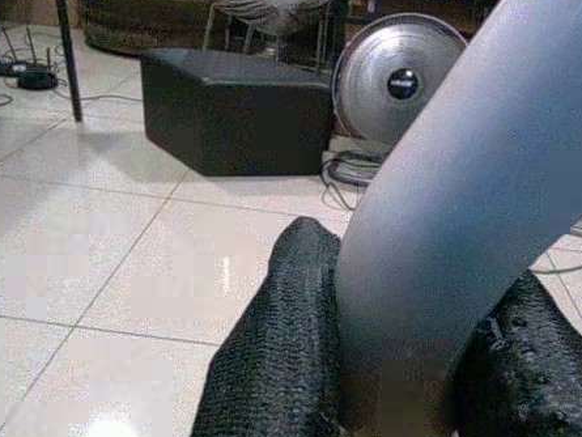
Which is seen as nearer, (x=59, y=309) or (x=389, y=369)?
(x=389, y=369)

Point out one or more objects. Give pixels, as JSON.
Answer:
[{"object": "pale curved dustpan handle", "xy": [536, 135]}]

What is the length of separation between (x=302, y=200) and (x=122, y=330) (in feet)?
2.007

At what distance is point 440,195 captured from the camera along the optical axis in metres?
0.059

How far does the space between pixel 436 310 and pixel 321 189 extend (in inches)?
56.70

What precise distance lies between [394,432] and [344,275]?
25mm

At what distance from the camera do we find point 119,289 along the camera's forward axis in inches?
42.19

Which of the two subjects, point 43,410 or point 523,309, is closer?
point 523,309

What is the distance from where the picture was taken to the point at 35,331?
3.174 ft

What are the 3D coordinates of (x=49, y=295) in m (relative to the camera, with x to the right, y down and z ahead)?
(-0.454, 0.144, 1.051)

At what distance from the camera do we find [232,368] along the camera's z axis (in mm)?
59

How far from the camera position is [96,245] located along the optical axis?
1.196m

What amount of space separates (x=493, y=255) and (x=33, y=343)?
102.0 centimetres

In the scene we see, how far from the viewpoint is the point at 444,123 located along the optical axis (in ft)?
0.200

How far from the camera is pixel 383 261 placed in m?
0.063

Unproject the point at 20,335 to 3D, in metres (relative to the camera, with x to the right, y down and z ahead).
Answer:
(-0.462, 0.201, 0.961)

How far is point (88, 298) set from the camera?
104.5 cm
